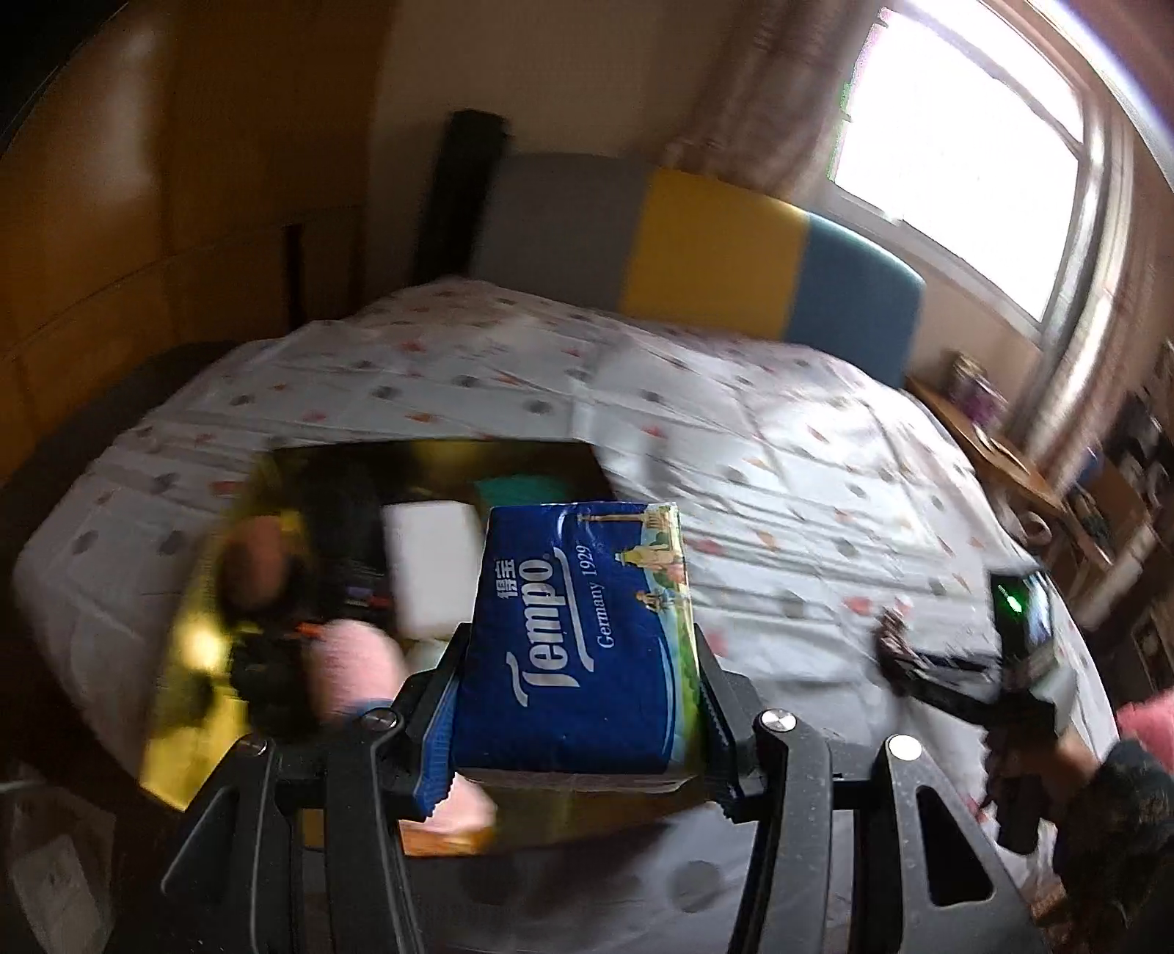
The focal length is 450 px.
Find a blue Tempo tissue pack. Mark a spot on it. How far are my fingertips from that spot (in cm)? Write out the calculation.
Where the fingertips would meet: at (576, 630), depth ≈ 13.1 cm
Blue Tempo tissue pack: at (580, 684), depth ≈ 8.7 cm
Ahead = object depth − fingertip depth = 8.7 − 13.1 = -4.4 cm
Right of the fingertips ≈ 0.1 cm
Down from the fingertips ≈ 0.0 cm
Total distance = √(ahead² + right² + down²) = √((-4.4)² + 0.1² + 0.0²) = 4.4 cm
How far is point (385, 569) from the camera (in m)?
0.262
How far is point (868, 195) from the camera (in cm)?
91.0
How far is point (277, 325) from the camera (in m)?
0.921
